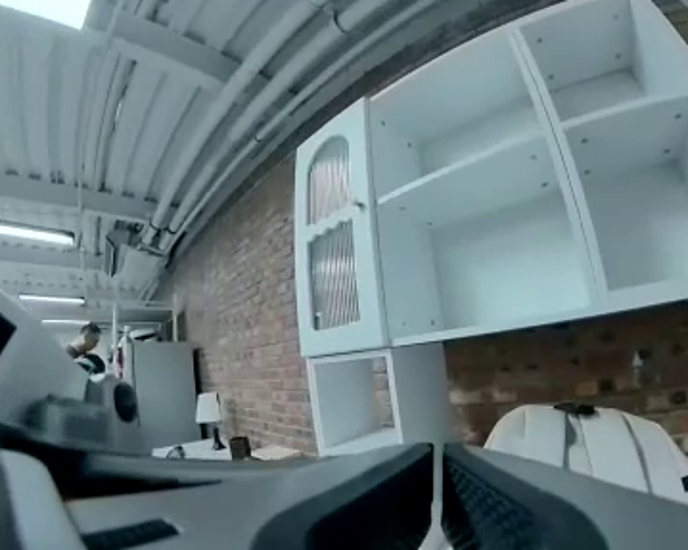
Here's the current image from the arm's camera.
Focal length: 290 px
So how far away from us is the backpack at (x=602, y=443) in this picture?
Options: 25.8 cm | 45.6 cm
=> 25.8 cm
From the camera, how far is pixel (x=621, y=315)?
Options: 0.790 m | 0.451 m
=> 0.451 m
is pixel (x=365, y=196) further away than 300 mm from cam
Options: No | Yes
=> Yes
